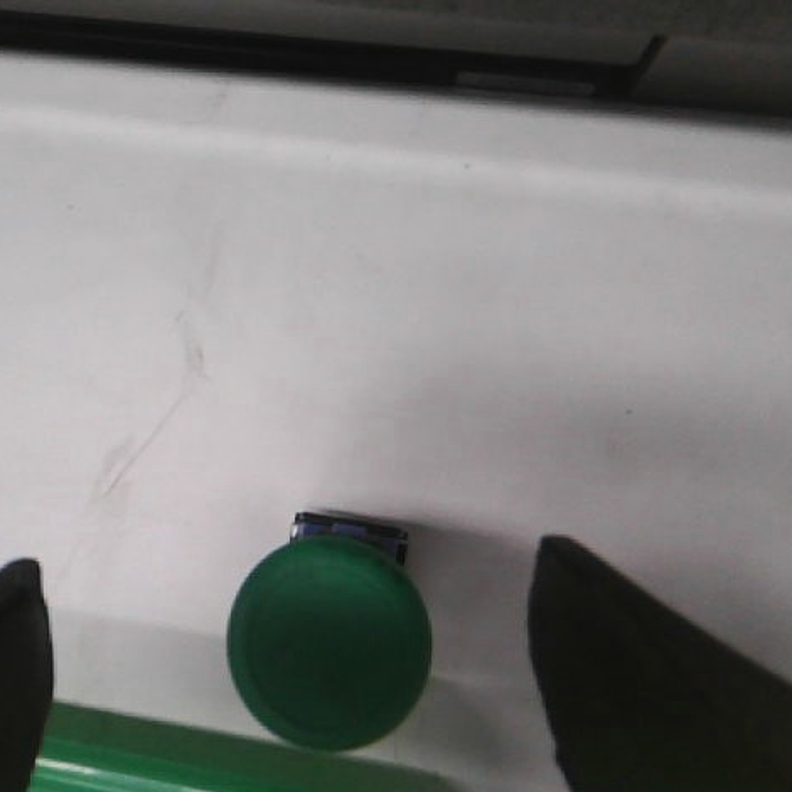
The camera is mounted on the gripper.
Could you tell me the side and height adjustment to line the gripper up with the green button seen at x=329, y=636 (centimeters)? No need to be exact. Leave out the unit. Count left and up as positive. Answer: (-1, -3)
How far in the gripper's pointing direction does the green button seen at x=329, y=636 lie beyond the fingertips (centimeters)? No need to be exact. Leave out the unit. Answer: 3
